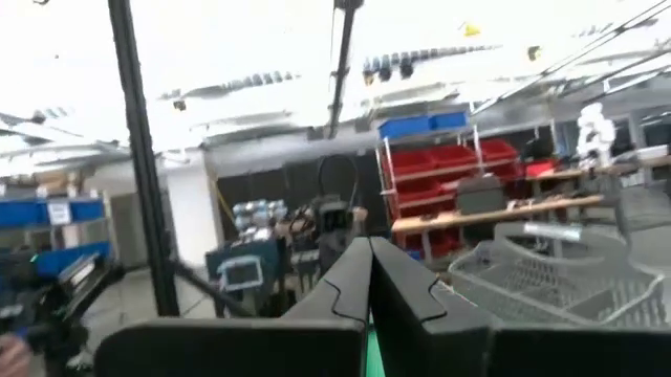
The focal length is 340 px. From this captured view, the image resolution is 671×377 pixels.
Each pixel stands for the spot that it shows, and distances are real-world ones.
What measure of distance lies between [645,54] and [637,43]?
0.204 metres

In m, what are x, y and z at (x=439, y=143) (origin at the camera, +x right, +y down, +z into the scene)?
(1.280, -0.566, 4.161)

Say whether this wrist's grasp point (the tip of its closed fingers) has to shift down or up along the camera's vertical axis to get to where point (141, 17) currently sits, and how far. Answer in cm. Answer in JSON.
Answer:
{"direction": "up", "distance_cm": 143.3}

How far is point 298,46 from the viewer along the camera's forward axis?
133.87 inches

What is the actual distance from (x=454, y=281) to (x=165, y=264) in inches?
22.41

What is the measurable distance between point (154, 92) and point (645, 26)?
5737 mm

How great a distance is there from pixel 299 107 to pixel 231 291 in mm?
2840

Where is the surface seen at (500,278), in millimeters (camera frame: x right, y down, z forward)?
(289, 155, 589)

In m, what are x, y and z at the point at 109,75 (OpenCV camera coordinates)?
(-2.232, -1.125, 3.295)

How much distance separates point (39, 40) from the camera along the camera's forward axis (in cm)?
273.9

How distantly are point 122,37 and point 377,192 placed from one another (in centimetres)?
366.7

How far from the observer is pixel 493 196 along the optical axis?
294.0 cm

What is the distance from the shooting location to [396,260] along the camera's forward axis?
0.282 ft

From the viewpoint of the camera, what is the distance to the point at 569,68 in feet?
14.478

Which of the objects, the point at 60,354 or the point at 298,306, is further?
the point at 60,354

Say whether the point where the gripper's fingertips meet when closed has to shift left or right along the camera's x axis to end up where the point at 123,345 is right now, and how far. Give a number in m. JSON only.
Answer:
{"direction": "left", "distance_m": 0.032}

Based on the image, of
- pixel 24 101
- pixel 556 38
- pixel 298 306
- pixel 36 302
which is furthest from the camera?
pixel 556 38

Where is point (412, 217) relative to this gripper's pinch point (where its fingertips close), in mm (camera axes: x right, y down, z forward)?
(841, 287, 3652)

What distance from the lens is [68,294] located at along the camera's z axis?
27.66 inches

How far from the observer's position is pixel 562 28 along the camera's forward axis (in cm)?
385.6

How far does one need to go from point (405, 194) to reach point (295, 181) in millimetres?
1407

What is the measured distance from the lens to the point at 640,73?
14.004ft

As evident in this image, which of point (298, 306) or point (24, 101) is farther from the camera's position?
point (24, 101)

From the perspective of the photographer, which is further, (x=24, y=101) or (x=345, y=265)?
(x=24, y=101)

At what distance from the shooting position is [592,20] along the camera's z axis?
12.459ft

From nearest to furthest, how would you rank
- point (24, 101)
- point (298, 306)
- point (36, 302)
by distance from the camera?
point (298, 306)
point (36, 302)
point (24, 101)

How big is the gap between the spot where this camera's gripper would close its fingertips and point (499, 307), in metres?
0.457
